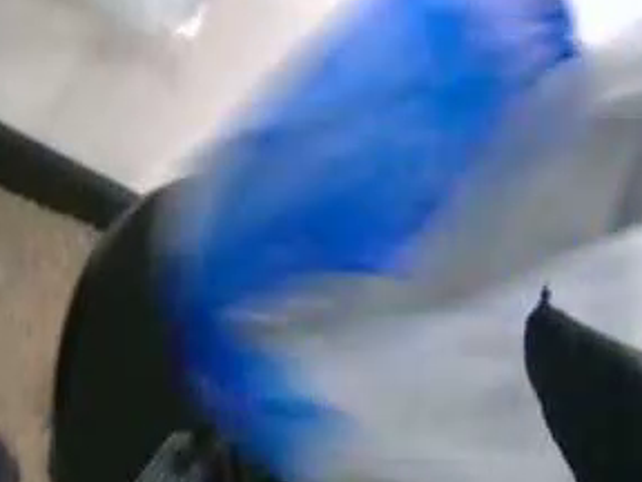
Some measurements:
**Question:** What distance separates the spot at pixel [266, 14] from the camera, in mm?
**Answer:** 524 mm

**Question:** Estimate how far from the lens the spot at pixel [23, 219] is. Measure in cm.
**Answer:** 57.8 cm

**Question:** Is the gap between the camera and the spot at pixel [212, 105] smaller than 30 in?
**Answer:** Yes

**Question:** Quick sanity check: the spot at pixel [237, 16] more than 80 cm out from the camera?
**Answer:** No

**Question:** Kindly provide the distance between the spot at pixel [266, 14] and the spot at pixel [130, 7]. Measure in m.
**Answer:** 0.136 m

